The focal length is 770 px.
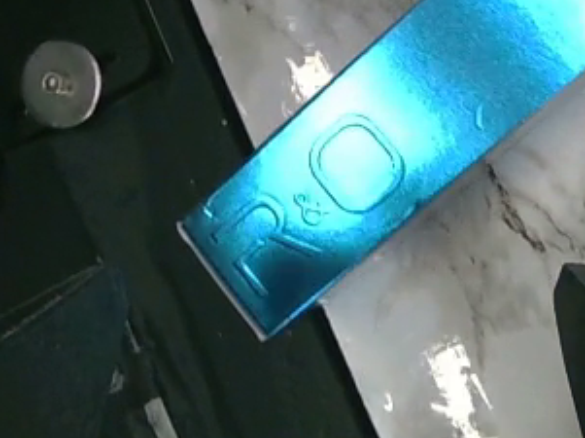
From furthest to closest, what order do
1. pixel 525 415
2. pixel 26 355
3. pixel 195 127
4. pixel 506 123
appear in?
1. pixel 195 127
2. pixel 525 415
3. pixel 506 123
4. pixel 26 355

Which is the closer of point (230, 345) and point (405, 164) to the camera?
point (405, 164)

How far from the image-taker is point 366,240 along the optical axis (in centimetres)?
19.5

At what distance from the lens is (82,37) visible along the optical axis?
26.0 centimetres

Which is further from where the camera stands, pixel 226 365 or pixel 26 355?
pixel 226 365

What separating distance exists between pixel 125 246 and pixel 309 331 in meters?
0.070

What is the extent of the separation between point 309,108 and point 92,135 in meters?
0.102

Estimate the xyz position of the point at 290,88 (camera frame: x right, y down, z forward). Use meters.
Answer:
(0.000, -0.042, 0.246)

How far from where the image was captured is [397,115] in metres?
0.189

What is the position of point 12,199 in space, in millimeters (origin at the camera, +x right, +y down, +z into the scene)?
(-98, -7, 278)

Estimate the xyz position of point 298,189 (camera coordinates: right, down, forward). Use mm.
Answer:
(2, -8, 199)

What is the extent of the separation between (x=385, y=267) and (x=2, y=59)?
149 mm

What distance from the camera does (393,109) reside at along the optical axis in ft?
0.620

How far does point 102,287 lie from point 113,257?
5.06 inches

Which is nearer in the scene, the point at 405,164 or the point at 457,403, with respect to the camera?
the point at 405,164

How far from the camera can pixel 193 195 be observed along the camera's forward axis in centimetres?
25.8

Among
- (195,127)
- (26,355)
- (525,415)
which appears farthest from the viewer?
(195,127)

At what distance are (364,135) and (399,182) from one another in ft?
0.048

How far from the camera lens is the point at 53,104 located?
0.865 feet

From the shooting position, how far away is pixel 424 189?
18.9 centimetres

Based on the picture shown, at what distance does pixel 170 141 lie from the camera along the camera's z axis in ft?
0.851

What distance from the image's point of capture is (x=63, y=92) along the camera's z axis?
262 millimetres

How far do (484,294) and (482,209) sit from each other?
2.7 cm
